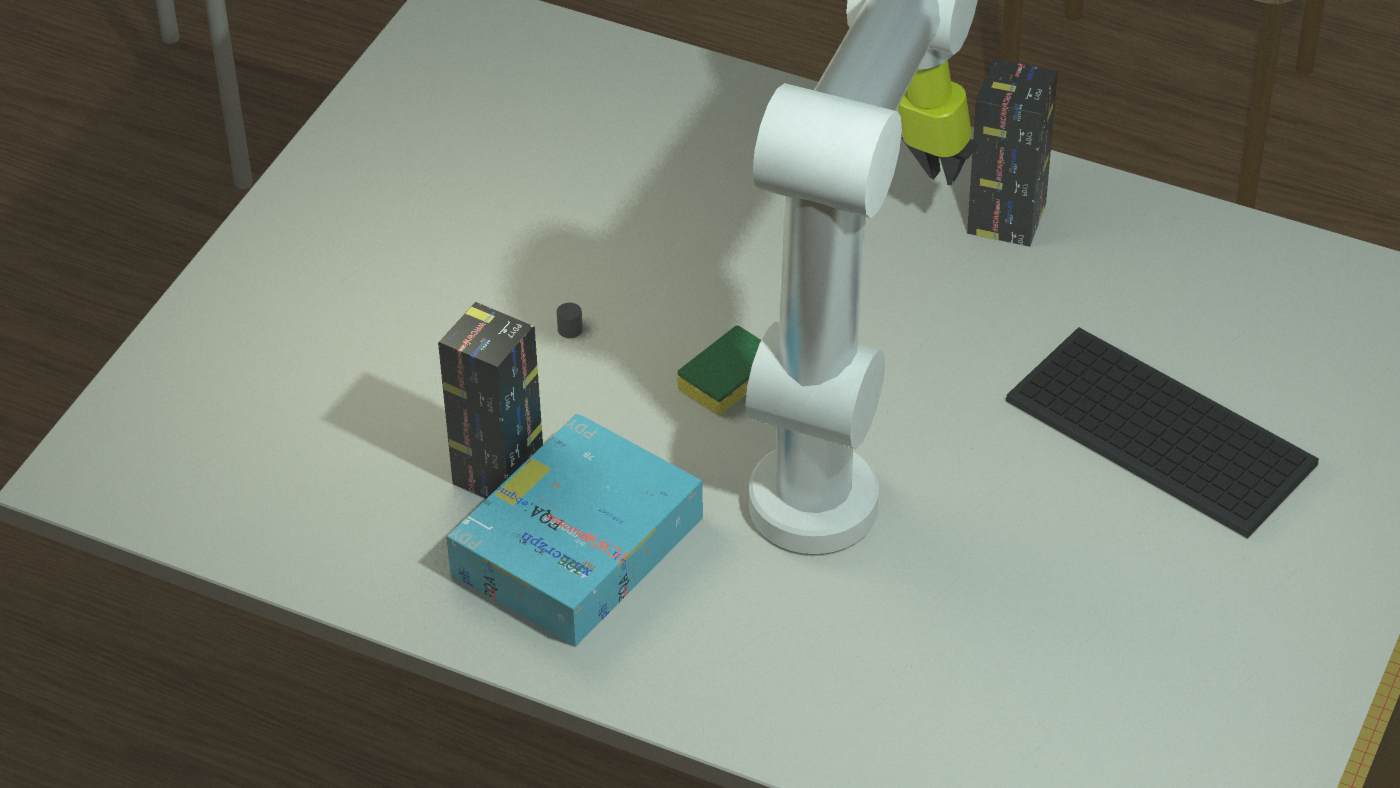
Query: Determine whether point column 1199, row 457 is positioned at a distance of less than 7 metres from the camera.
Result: yes
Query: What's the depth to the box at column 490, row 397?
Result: 3.14 metres
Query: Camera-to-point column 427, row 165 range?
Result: 3.61 metres
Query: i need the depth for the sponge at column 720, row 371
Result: 3.34 metres
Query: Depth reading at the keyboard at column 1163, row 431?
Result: 3.29 metres
